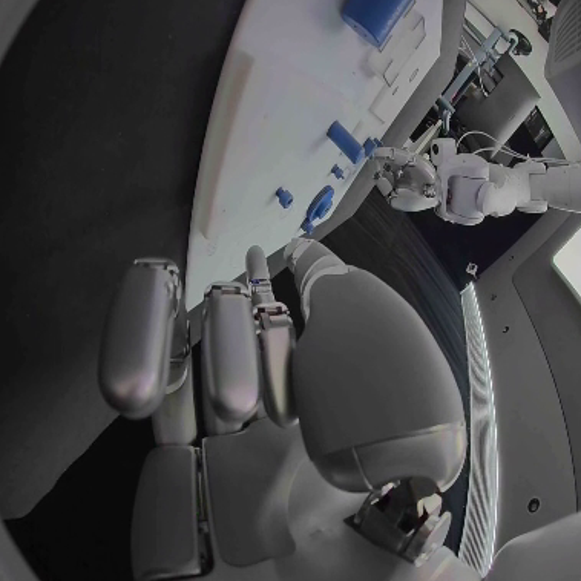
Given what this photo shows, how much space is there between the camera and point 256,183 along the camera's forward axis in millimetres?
148

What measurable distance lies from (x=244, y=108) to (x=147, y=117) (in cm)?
4.9

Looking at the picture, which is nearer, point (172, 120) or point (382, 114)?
point (172, 120)

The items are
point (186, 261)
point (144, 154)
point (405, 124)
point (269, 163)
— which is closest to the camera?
point (144, 154)

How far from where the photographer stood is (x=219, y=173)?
113 millimetres

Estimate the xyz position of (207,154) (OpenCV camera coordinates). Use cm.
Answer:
(-5.1, -6.5, 10.9)

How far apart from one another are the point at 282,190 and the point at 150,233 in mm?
114

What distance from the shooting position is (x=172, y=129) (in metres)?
0.088

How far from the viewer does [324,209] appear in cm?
33.3

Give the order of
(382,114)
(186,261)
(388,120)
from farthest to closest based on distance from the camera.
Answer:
(388,120)
(382,114)
(186,261)

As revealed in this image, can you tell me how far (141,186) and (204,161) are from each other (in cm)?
3.9

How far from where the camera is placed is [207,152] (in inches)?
4.26

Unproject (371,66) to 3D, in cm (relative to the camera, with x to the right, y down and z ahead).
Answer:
(7.3, -17.0, 14.0)

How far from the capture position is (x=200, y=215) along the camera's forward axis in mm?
137

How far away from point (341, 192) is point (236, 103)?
0.365m

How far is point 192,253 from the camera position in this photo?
0.548 ft

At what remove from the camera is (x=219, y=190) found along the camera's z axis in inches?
4.83

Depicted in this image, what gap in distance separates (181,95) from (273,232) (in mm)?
205

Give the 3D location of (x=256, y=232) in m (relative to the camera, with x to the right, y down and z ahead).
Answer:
(-0.040, -0.055, 0.238)

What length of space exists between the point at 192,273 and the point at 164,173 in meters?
0.096

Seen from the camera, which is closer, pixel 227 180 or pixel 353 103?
pixel 227 180

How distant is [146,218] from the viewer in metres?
0.113

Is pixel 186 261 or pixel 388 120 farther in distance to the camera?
pixel 388 120
